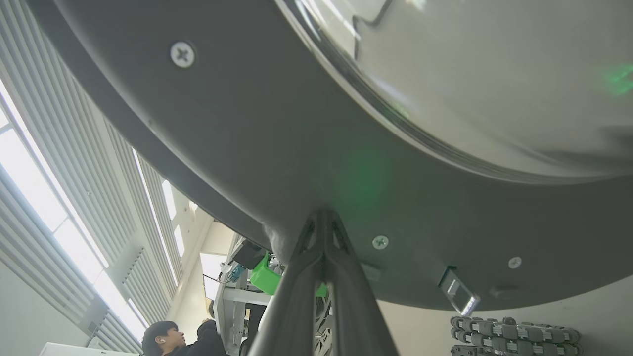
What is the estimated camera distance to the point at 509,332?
0.35 m

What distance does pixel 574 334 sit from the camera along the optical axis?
319mm

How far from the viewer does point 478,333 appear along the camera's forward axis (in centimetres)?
37.5
